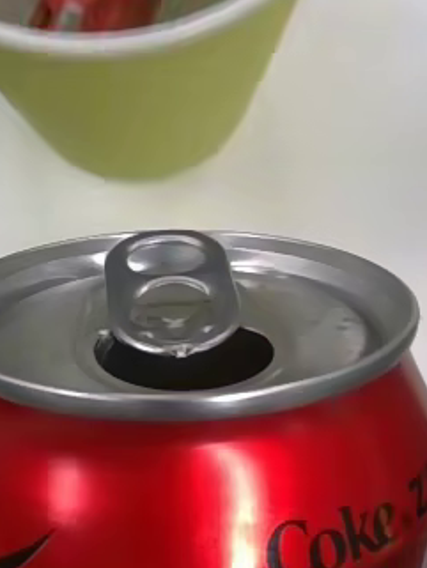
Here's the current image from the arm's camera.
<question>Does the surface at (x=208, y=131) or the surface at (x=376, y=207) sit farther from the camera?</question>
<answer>the surface at (x=376, y=207)</answer>
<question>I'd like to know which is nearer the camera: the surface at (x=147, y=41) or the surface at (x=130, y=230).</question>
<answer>the surface at (x=147, y=41)</answer>
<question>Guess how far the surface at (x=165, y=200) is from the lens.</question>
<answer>around 47.7 cm</answer>
